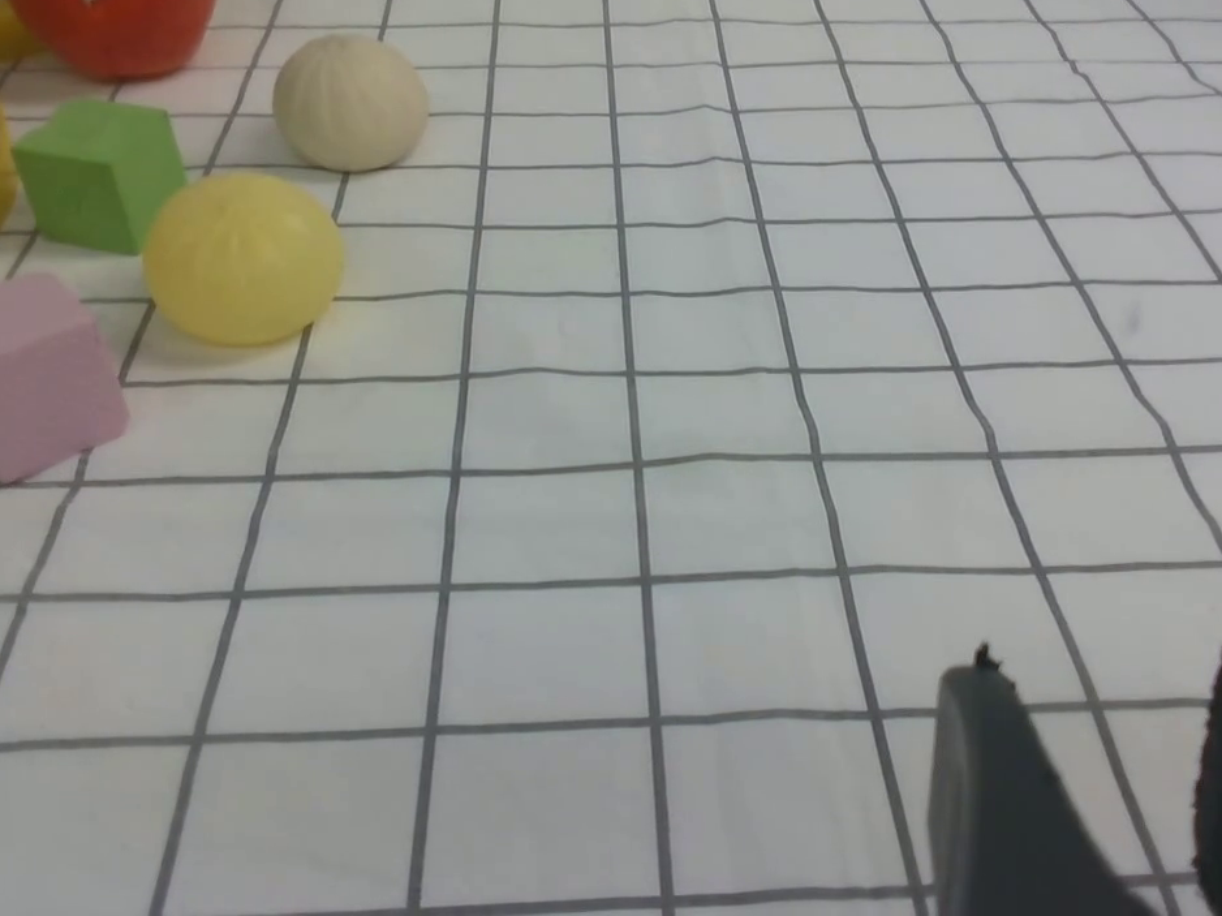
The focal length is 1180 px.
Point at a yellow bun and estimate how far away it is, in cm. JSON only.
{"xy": [246, 240], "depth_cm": 32.6}
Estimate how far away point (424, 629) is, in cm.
27.1
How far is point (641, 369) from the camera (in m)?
0.340
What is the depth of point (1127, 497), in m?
0.304
